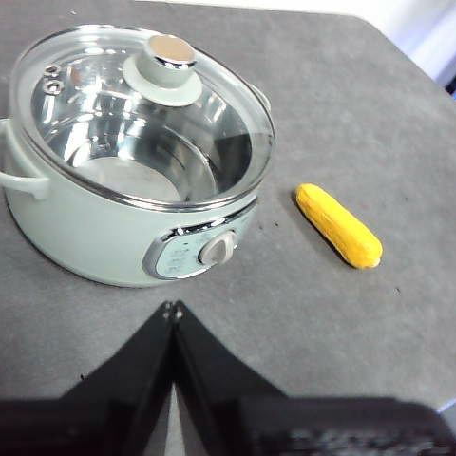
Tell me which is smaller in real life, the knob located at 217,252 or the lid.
knob
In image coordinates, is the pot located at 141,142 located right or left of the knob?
left
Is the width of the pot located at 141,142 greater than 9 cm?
Yes.
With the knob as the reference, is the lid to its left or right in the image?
left
